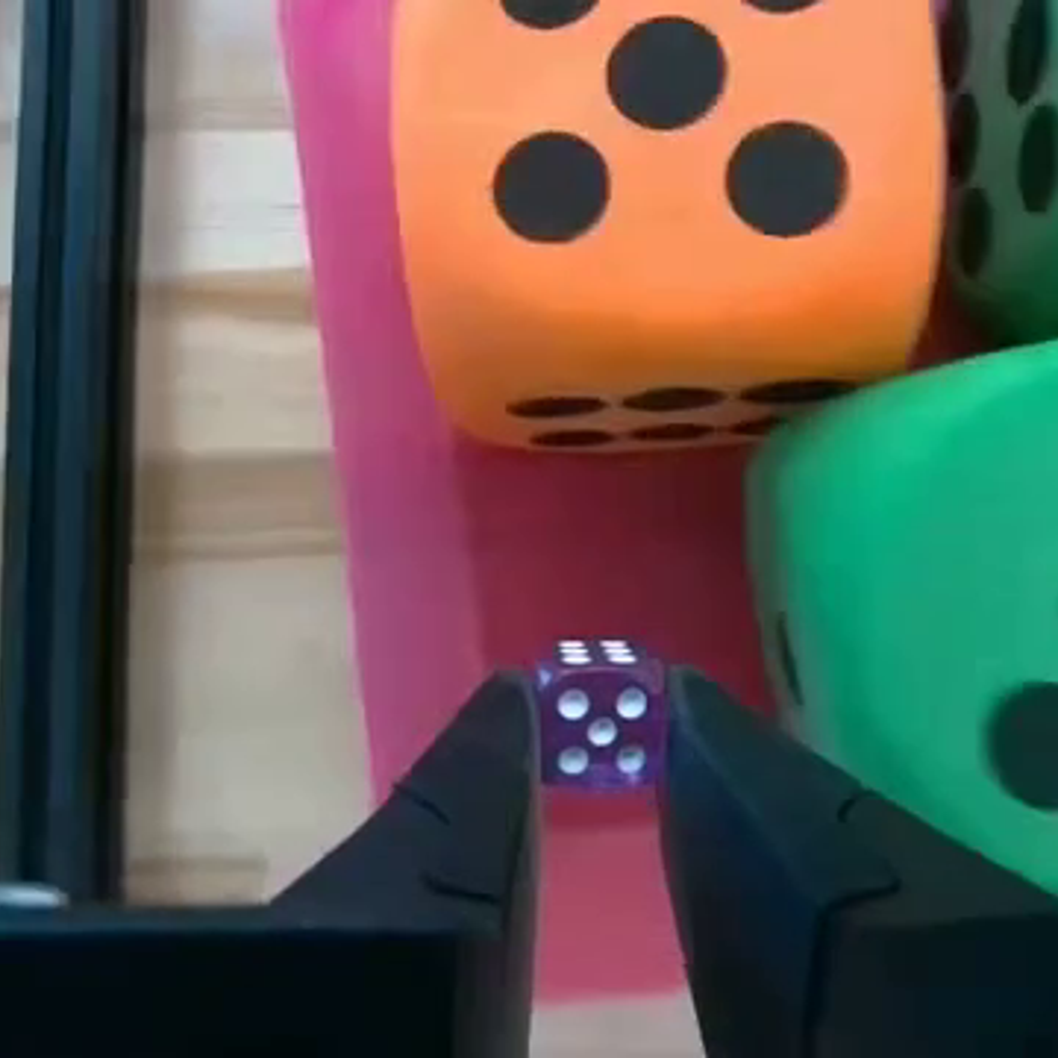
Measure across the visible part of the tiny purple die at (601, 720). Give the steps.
Actual size ≈ 1.6 cm
Endpoints: (601, 642), (601, 789)
Apparent size = 789 - 642 = 147 px
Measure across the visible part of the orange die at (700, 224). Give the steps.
Actual size ≈ 7.6 cm
Endpoints: (401, 224), (938, 224)
Apparent size = 938 - 401 = 537 px
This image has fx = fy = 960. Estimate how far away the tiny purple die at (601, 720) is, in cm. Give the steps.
Distance from the camera = focal length × actual size / apparent size = 960 × 1.6 / 147 = 10.4 cm
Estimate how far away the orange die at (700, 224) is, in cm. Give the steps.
Distance from the camera = focal length × actual size / apparent size = 960 × 7.6 / 537 = 13.6 cm
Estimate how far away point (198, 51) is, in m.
0.233
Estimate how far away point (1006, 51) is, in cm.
16.4
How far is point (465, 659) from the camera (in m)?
0.212
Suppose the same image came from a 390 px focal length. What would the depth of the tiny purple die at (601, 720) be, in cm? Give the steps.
Distance from the camera = focal length × actual size / apparent size = 390 × 1.6 / 147 = 4.2 cm
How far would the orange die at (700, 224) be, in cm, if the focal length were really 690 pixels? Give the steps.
Distance from the camera = focal length × actual size / apparent size = 690 × 7.6 / 537 = 9.8 cm
